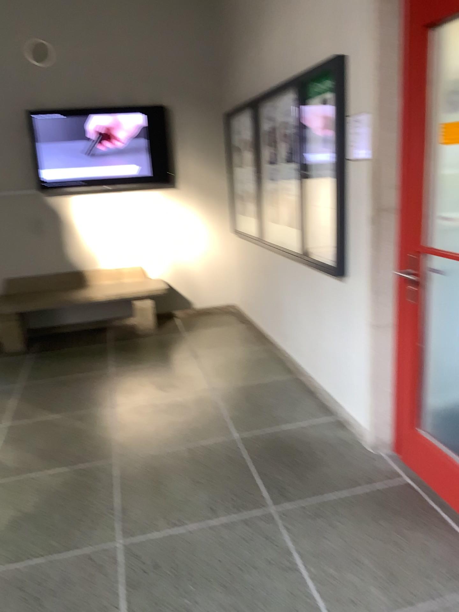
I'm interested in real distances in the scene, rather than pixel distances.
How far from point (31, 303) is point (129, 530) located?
2.99 metres

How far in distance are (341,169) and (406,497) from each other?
5.46ft

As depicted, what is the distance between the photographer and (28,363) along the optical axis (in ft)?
14.4

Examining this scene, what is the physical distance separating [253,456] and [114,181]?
3209 mm

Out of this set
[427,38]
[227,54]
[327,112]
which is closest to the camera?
[427,38]

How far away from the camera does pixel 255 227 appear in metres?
4.41

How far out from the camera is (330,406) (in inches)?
127

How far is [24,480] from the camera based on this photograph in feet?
8.74

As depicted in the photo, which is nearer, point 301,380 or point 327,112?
point 327,112

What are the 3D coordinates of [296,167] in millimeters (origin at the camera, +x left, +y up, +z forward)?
(-427, 885, 3301)

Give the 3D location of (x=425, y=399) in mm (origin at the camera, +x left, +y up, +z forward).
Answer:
(-909, -443, 2379)

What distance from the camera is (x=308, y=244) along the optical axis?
10.8 feet

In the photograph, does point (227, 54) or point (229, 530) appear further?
point (227, 54)

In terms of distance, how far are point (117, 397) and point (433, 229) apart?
7.86 ft

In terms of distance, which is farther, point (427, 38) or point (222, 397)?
point (222, 397)

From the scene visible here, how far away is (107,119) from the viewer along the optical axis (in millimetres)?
4797

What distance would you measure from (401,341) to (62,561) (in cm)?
176

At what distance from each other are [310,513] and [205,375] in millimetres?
1754

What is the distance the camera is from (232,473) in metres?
2.61

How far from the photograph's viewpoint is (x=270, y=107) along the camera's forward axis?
12.1ft

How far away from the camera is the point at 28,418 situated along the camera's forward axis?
3363 mm

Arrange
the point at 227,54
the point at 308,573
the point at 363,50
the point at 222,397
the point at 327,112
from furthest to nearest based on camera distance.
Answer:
the point at 227,54 → the point at 222,397 → the point at 327,112 → the point at 363,50 → the point at 308,573

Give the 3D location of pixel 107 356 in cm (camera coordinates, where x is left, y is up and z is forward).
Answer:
(106, -45, 443)
